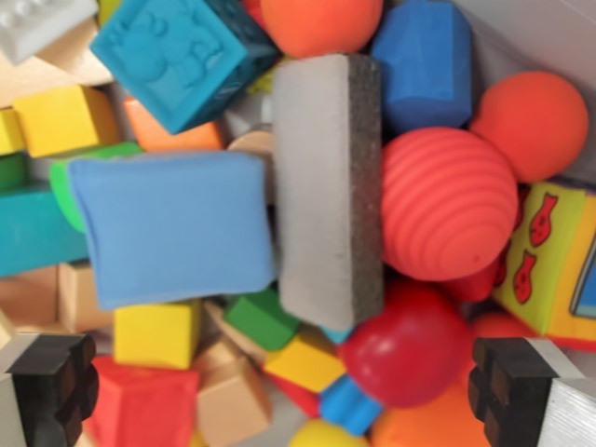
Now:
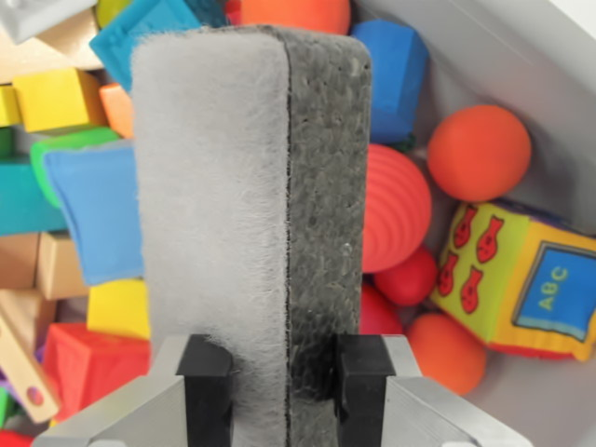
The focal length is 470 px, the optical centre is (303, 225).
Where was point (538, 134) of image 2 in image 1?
[592, 98]
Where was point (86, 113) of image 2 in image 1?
[94, 132]
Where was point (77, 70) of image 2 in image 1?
[82, 87]
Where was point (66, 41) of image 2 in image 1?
[68, 56]
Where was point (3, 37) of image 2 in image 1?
[0, 59]
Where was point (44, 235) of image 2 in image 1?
[63, 266]
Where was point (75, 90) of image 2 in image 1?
[81, 107]
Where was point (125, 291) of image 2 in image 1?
[153, 317]
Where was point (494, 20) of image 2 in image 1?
out of view
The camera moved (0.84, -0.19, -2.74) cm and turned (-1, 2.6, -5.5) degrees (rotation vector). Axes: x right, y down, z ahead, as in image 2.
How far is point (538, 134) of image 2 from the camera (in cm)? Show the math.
Match in image 1: (592, 98)
Lens distortion: small
Without the rotation = (592, 98) rotated by (1, -2.6, 5.5) degrees = (575, 119)
Parallax in x = 575 - 538 = 37 px
Pixels from centre = 575 - 303 = 272 px
Depth = (focal length × move right - pixels from centre × move ahead) / parallax = (470 × 0.84 - 272 × (-2.74)) / 37 = (394.8 - (-745.28)) / 37 = 1140.08 / 37 = 30.8 cm
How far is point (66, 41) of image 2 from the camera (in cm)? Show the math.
Match in image 1: (68, 56)
Lens distortion: small
Without the rotation = (68, 56) rotated by (1, -2.6, 5.5) degrees = (57, 19)
Parallax in y = 19 - 41 = -22 px
Pixels from centre = 19 - 225 = -206 px
Depth = (focal length × move down - pixels from centre × move ahead) / parallax = (470 × (-0.19) - (-206) × (-2.74)) / (-22) = (-89.3 - 564.44) / (-22) = -653.74 / (-22) = 29.7 cm
